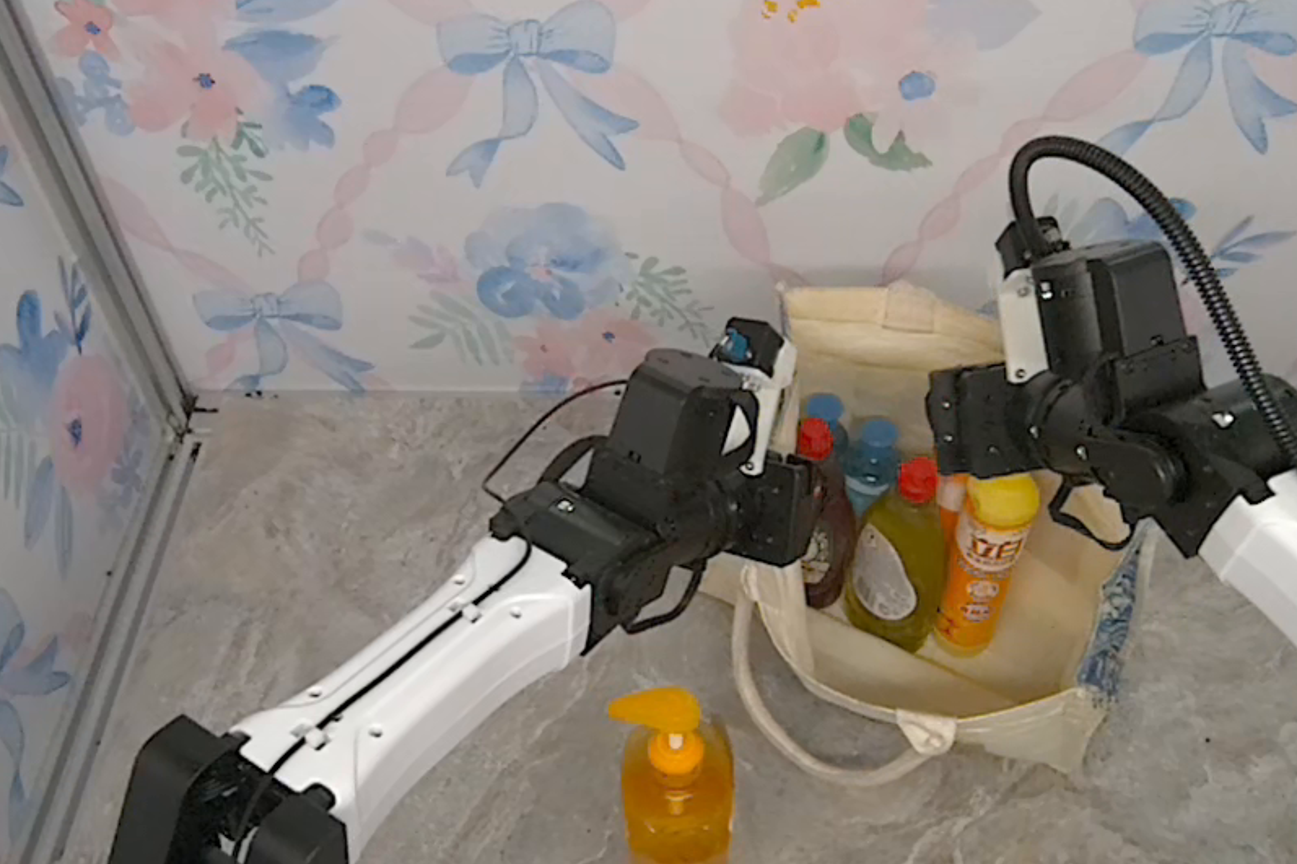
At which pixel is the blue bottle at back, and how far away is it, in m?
(868, 464), 1.007 m
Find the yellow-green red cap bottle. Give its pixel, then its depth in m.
(897, 568), 0.963 m
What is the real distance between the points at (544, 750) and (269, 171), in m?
0.562
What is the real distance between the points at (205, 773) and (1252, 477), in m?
0.459
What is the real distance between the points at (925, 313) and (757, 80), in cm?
26.0
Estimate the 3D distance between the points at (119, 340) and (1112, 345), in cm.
94.6
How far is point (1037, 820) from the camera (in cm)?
95.4
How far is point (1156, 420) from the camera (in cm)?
56.3
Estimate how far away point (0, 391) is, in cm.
97.9
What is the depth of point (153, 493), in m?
1.222
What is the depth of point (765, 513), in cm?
76.1
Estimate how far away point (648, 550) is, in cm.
63.0
